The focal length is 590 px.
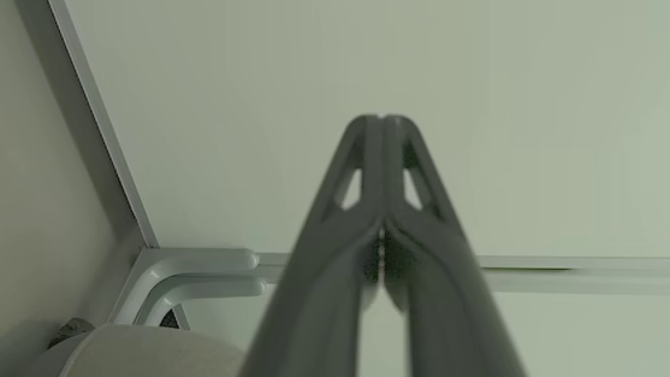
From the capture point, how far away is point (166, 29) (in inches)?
26.03

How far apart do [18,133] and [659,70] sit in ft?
2.373

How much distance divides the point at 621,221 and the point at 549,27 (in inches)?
12.16

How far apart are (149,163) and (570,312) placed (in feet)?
2.058

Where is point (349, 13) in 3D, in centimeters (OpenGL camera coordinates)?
(1.7, 18.6, -61.7)

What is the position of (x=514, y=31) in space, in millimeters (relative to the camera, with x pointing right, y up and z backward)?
(190, 163, -599)

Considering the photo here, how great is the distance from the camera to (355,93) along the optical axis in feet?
2.261

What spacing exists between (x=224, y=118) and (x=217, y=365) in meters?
0.283

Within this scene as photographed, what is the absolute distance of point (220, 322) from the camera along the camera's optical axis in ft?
3.376

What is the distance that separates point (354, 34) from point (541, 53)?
20.3 cm

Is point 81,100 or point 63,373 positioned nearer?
point 63,373

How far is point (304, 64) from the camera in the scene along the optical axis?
2.197 ft

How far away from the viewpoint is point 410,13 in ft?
1.987

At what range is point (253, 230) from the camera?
34.54 inches

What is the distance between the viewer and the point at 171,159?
0.801 metres

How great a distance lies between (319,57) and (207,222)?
1.098 ft

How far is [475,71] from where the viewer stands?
642 mm

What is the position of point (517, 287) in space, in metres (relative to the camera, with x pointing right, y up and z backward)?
(0.261, -0.138, -0.853)

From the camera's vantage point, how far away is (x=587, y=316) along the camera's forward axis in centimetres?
86.7
